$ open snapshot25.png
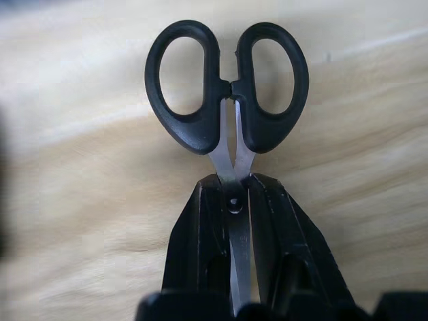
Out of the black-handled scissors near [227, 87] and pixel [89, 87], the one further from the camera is pixel [89, 87].
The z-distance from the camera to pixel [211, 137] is 9.0 cm.
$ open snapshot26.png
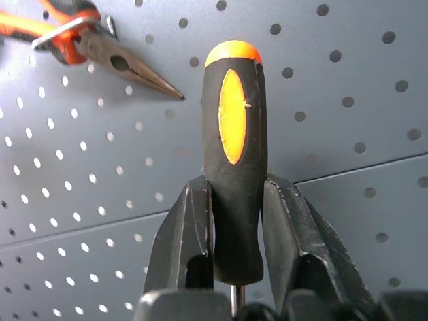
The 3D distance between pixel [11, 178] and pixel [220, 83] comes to 20.7 cm.
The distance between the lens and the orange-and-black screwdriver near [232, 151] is 8.9 cm.
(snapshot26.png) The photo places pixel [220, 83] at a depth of 9.1 cm.
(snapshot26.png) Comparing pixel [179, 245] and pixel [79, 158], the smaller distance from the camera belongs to pixel [179, 245].
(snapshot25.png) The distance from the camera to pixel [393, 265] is 12.6 cm.
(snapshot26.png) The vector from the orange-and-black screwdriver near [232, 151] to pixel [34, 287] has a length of 22.6 cm.
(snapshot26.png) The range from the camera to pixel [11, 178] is 21.1 cm.
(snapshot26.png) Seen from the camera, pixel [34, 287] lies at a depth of 21.7 cm.
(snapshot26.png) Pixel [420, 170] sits 15.3 cm from the camera.
